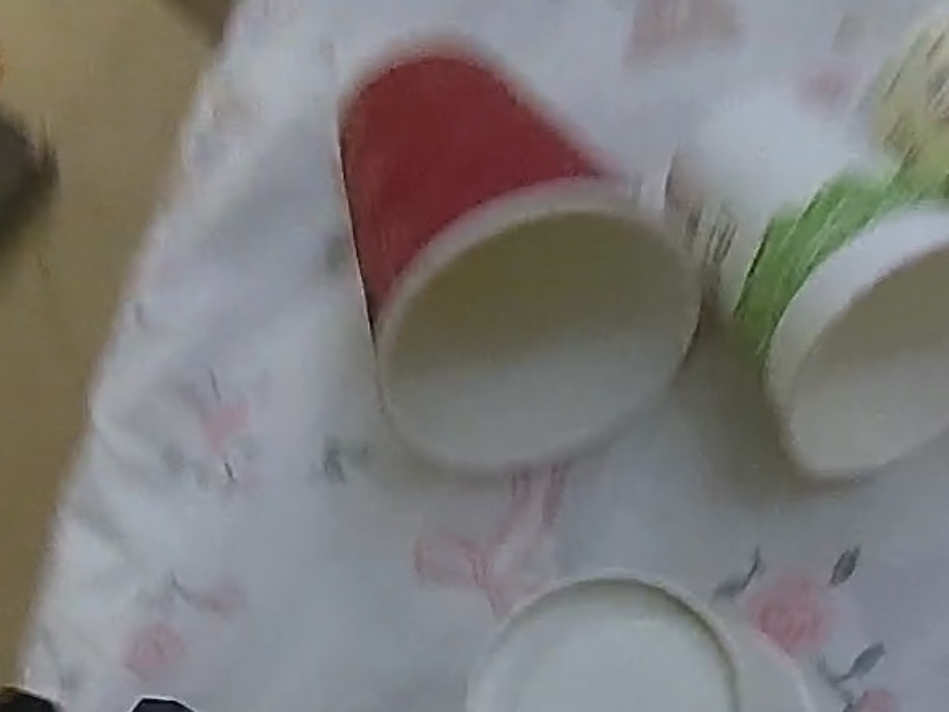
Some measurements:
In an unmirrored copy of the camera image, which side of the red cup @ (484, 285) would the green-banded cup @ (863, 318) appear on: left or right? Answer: right
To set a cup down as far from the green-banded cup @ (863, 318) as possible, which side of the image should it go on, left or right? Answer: left
